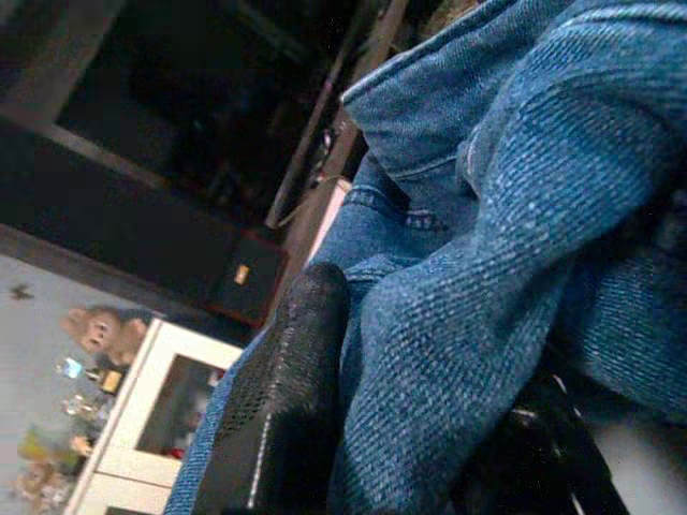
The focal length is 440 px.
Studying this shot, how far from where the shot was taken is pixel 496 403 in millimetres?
58

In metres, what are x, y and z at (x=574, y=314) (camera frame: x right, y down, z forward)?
(0.036, 0.009, 0.068)

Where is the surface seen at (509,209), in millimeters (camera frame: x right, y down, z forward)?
(22, -6, 58)

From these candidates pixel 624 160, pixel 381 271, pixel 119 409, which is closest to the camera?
pixel 624 160

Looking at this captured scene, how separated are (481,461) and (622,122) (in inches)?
1.93

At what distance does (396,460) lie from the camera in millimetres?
56

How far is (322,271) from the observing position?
85 millimetres

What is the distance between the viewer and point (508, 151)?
0.061 metres

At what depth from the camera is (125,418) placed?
1.016m

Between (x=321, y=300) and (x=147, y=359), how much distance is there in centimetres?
109.4

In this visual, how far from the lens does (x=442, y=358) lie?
0.057m

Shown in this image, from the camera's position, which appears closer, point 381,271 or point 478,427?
point 478,427

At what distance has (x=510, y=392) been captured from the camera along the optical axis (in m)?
0.059

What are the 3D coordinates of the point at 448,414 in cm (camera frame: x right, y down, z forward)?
(1.3, 2.0, 5.6)

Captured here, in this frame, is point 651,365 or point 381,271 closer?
point 651,365

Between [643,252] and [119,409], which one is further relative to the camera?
[119,409]

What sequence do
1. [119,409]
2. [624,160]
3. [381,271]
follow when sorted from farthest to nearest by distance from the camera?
[119,409], [381,271], [624,160]

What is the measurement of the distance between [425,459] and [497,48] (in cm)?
8.0

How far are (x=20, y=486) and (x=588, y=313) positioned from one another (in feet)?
4.882

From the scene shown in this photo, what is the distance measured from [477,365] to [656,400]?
0.032 metres

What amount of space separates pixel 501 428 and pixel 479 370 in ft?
0.035

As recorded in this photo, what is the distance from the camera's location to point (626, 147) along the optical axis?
55 millimetres

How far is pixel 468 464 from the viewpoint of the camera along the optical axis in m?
0.061
